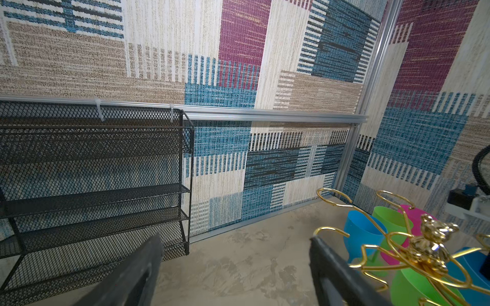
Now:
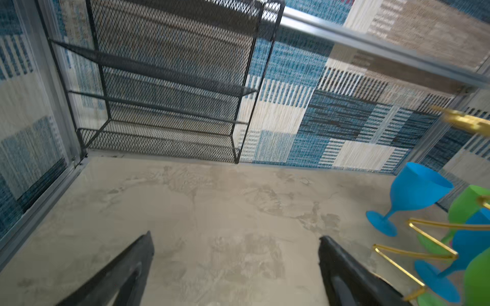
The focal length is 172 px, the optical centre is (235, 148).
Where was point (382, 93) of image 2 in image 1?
[301, 140]
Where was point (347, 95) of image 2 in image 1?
[275, 148]
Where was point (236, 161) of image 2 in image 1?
[187, 252]
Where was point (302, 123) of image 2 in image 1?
[245, 181]
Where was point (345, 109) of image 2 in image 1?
[277, 159]
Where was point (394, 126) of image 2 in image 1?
[318, 159]
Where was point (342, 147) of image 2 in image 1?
[285, 188]
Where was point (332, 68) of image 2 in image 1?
[257, 133]
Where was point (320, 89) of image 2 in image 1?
[252, 150]
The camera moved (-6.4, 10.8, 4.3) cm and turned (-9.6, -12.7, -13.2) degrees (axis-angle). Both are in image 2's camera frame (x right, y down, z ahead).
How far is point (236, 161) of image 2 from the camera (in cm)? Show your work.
In image 1: (187, 252)
Lens distortion: small, but non-square pixels can throw off triangulation
Depth by eye ≈ 41.3 cm
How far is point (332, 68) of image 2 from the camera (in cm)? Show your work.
In image 1: (257, 133)
Lens distortion: small, but non-square pixels can throw off triangulation
Depth by eye ≈ 49.1 cm
